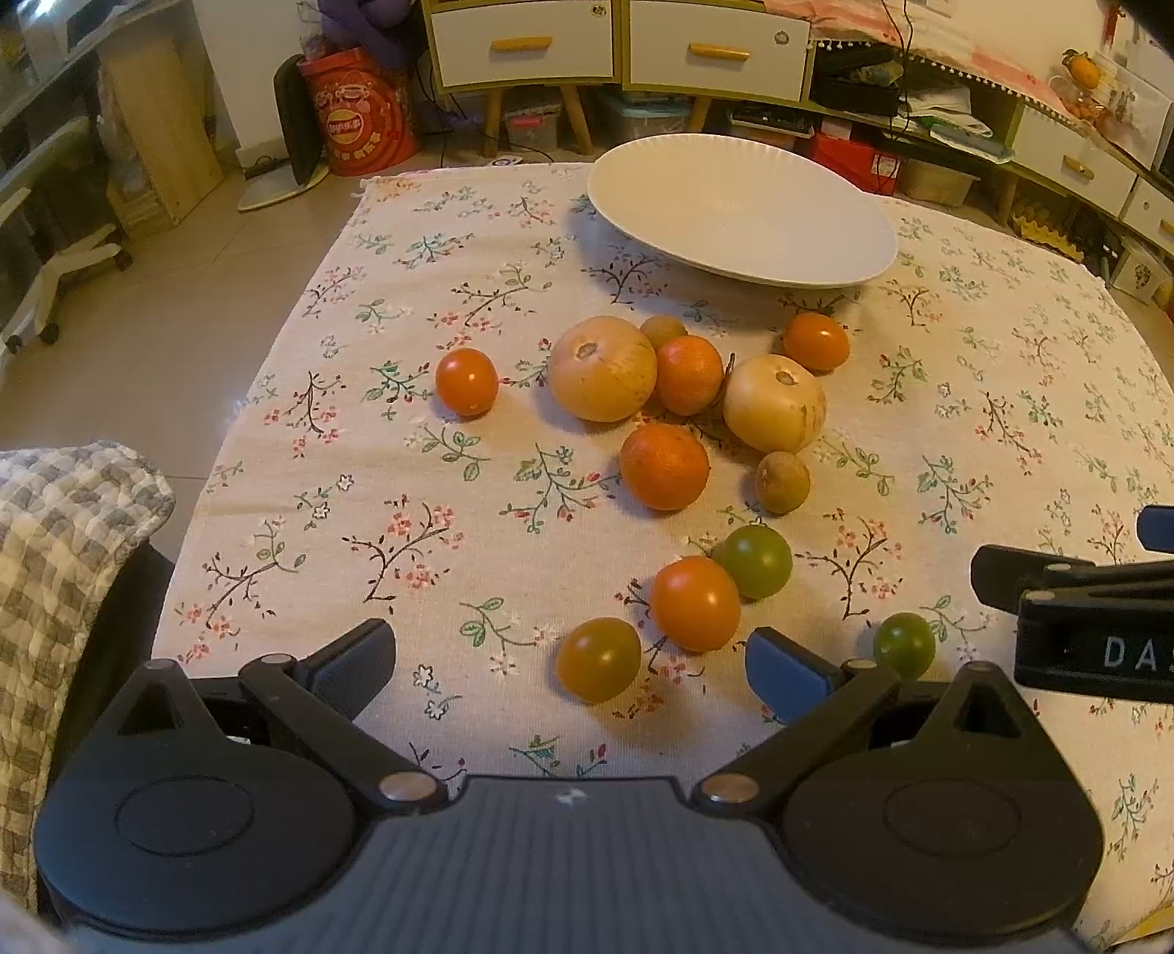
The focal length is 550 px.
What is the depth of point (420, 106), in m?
1.045
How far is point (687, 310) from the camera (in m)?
0.309
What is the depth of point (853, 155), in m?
0.925
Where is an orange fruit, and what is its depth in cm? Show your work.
Pixel: (662, 459)
Endpoints: (631, 433), (696, 498)
Apparent span = sqrt((696 - 631)**2 + (498 - 433)**2) = 92 px
Actual span ~ 3.8 cm
Depth = focal length * actual span / apparent span = 550 * 3.8 / 92 = 22.7 cm
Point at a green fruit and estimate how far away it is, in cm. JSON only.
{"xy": [752, 555], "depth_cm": 20.3}
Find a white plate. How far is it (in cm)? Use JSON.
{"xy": [731, 207], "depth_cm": 35.9}
